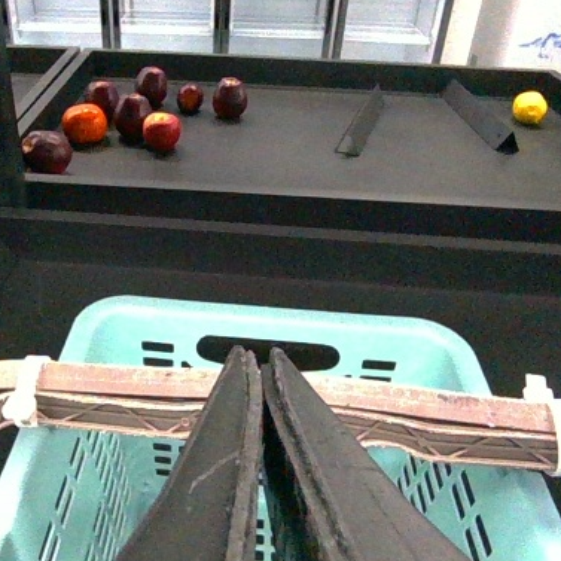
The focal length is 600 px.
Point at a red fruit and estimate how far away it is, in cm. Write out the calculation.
Position in the image: (161, 128)
Endpoints: (162, 112), (162, 152)
Size in pixels = 152 - 112 = 40 px
Physical size: about 7.8 cm
Depth = focal length * physical size / size in pixels = 600 * 7.8 / 40 = 117.0 cm
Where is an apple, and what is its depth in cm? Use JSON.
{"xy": [45, 149], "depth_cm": 101.1}
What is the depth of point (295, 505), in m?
0.073
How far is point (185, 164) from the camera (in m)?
1.119
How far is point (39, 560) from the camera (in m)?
0.323
